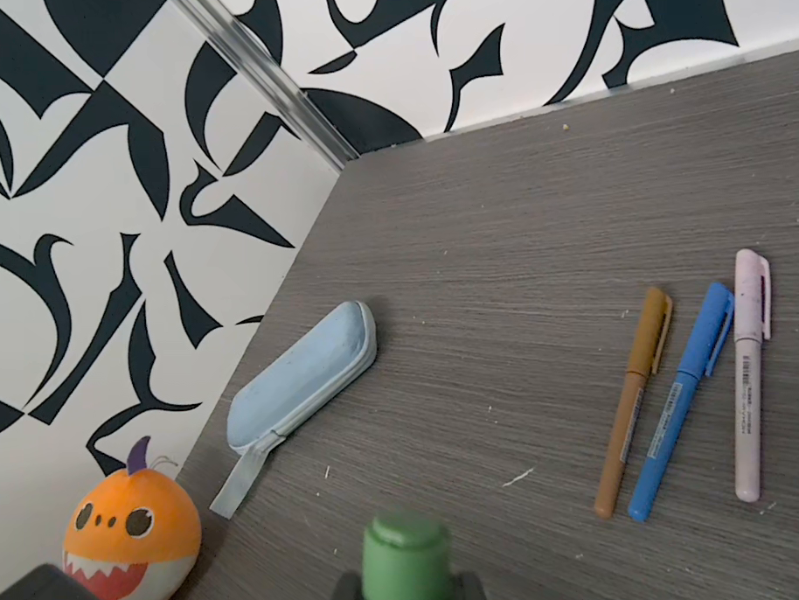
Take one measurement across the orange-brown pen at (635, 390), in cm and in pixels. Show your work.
Physical size: about 13.6 cm
Endpoints: (600, 517), (663, 291)
Apparent size = sqrt((663 - 600)^2 + (517 - 291)^2) = 235 px
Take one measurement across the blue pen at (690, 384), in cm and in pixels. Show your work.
Physical size: about 13.7 cm
Endpoints: (638, 521), (727, 289)
Apparent size = sqrt((727 - 638)^2 + (521 - 289)^2) = 248 px
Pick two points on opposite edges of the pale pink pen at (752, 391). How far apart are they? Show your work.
Physical size: about 13.5 cm
Endpoints: (752, 251), (752, 501)
Apparent size = 501 - 251 = 250 px
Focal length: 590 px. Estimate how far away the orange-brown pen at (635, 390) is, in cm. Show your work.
Depth = focal length * physical size / apparent size = 590 * 13.6 / 235 = 34.1 cm
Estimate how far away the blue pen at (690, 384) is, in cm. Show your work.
Depth = focal length * physical size / apparent size = 590 * 13.7 / 248 = 32.6 cm
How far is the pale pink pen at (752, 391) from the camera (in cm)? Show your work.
Depth = focal length * physical size / apparent size = 590 * 13.5 / 250 = 31.9 cm
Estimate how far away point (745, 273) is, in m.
0.345
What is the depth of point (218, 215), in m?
0.762
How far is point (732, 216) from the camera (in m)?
0.388
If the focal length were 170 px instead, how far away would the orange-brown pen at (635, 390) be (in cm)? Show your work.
Depth = focal length * physical size / apparent size = 170 * 13.6 / 235 = 9.8 cm
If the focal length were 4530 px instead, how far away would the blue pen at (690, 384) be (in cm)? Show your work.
Depth = focal length * physical size / apparent size = 4530 * 13.7 / 248 = 250.2 cm
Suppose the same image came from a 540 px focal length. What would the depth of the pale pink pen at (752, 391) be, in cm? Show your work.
Depth = focal length * physical size / apparent size = 540 * 13.5 / 250 = 29.2 cm
